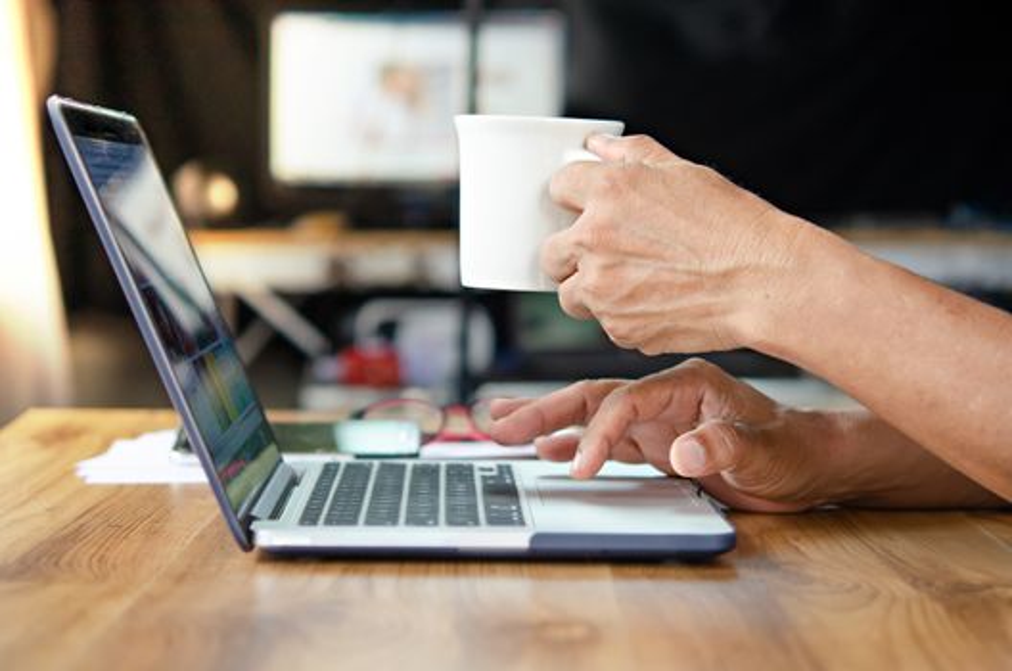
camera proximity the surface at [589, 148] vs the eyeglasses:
The surface at [589, 148].
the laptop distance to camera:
41.3 in.
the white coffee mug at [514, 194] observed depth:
39.4 in.
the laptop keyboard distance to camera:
40.4 in.
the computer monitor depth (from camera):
146.0 in.
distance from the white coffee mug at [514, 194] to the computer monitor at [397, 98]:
107.9 in.
